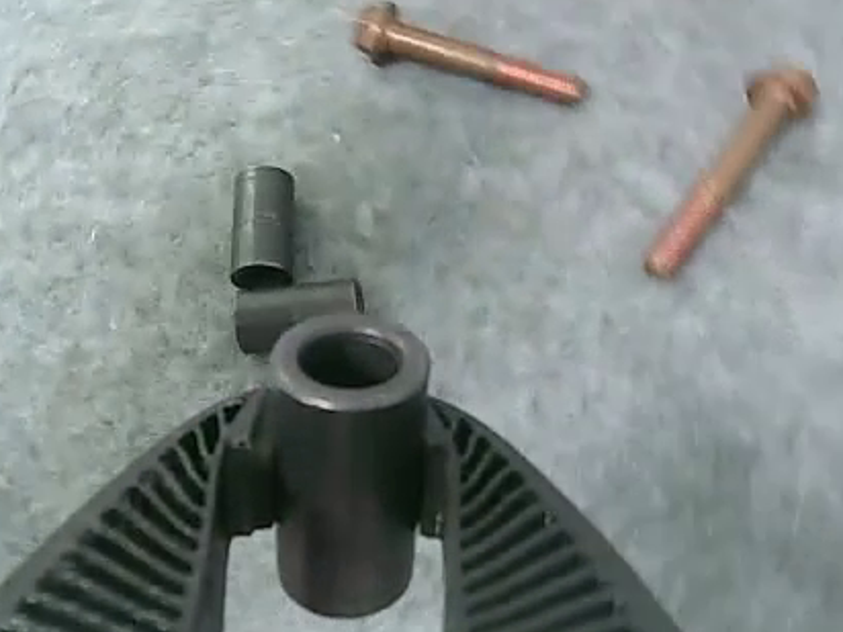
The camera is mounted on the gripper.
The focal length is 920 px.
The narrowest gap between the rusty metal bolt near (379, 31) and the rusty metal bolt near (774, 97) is 4.3 cm.
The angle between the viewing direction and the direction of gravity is 26 deg.
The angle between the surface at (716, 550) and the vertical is 90 deg.
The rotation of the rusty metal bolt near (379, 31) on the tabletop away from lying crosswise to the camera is 26 deg.
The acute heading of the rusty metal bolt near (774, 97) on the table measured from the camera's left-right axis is 48 deg.
